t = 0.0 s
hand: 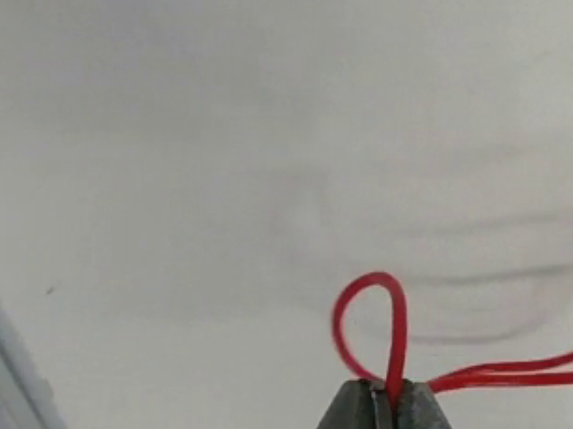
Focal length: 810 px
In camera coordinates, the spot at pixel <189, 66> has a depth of 20.8 cm.
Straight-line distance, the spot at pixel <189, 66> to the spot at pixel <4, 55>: 4.8 cm.
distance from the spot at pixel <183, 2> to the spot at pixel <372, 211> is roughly 6.9 cm
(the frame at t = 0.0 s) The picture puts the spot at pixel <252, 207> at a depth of 22.2 cm.
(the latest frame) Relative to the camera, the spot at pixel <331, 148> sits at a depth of 20.9 cm.
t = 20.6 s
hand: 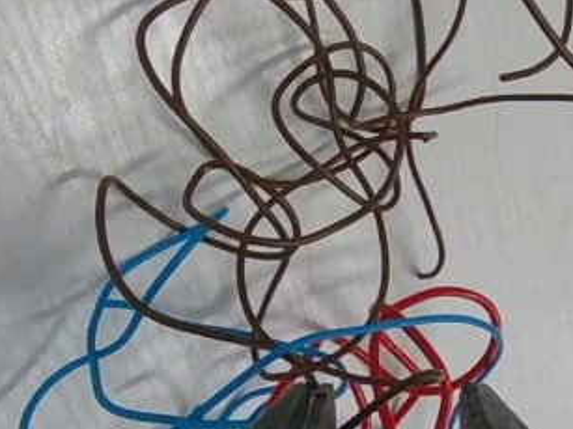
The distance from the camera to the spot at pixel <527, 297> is 26.7 cm.
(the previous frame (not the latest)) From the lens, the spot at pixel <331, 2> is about 19.2 cm away.
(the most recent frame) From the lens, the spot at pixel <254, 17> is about 20.6 cm away.
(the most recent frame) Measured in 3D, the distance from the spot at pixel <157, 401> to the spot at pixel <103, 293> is 3.2 cm.
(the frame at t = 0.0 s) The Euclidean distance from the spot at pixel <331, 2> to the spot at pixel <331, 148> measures 3.6 cm.
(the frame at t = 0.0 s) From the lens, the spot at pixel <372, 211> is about 21.5 cm away.
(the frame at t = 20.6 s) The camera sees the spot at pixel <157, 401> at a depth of 20.9 cm.
